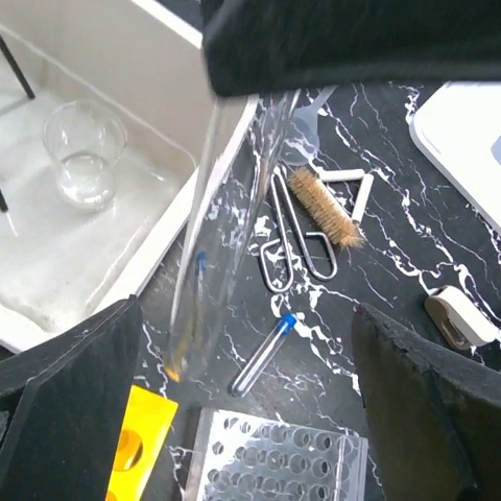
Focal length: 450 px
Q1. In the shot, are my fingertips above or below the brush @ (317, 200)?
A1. Below

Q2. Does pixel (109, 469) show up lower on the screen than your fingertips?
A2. Yes

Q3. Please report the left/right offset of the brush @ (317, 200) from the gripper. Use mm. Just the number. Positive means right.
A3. +68

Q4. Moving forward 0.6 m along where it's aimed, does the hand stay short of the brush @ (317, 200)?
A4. No

